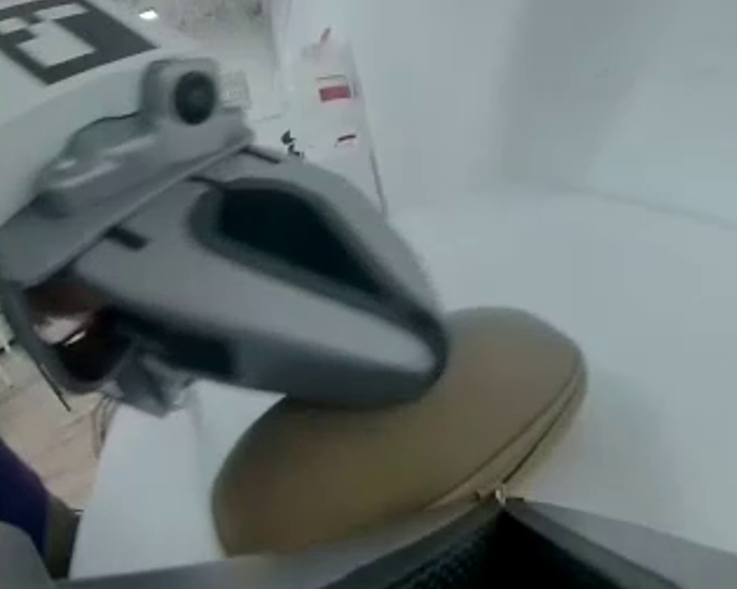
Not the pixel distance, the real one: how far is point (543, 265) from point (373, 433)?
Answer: I'd say 10 inches.
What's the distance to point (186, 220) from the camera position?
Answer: Around 4 inches.
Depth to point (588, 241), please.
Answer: It's 13 inches away.
